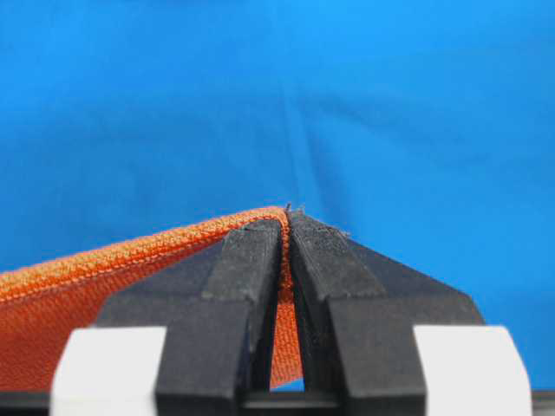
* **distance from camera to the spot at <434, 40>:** 38.2 centimetres
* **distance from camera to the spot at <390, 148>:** 34.4 centimetres
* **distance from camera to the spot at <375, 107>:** 35.8 centimetres
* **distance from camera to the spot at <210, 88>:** 37.4 centimetres
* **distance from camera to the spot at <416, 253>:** 31.0 centimetres
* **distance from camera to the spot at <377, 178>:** 33.4 centimetres
